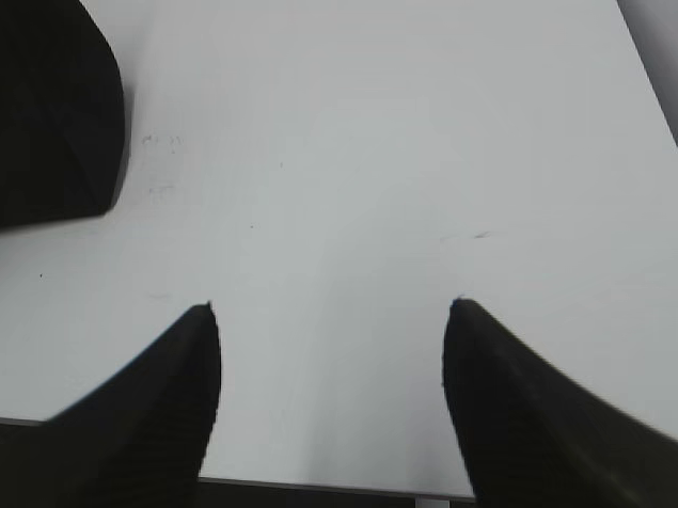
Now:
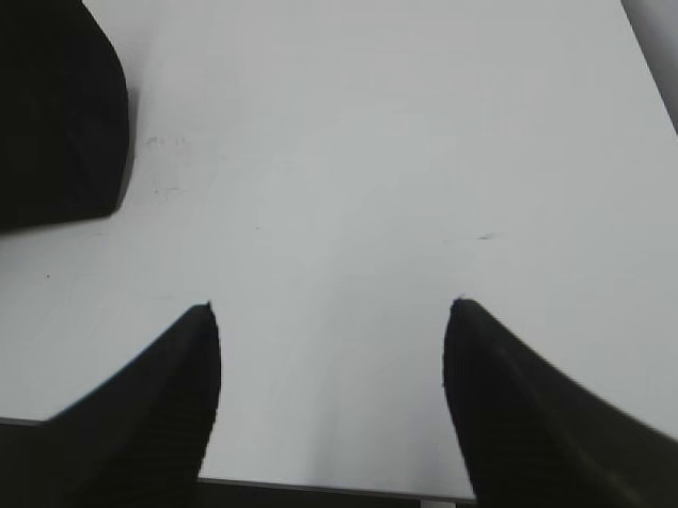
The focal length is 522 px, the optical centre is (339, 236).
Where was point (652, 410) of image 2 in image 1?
[650, 409]
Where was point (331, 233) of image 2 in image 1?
[328, 232]
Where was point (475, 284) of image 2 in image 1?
[473, 282]
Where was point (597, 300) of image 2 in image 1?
[594, 299]
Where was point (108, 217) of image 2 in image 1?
[102, 216]
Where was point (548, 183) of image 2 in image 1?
[545, 182]
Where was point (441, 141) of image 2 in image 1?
[438, 140]
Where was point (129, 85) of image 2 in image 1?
[125, 84]
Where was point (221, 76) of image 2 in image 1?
[217, 74]
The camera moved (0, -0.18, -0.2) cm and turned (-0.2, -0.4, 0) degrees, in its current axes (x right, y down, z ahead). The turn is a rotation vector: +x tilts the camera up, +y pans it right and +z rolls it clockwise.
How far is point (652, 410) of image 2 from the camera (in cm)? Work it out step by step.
Match in image 1: (650, 409)
Lens distortion: small
Corrected for the turn = (650, 409) rotated by (0.2, 0.4, 0) degrees = (655, 408)
Shift in x = 655 − 652 = 3 px, too small to triangulate
Depth ≈ 31.1 cm
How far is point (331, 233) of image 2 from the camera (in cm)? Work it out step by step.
Match in image 1: (328, 232)
Lens distortion: small
Corrected for the turn = (328, 232) rotated by (0.2, 0.4, 0) degrees = (332, 230)
Shift in y = 230 − 233 = -3 px, too small to triangulate
Depth ≈ 38.3 cm
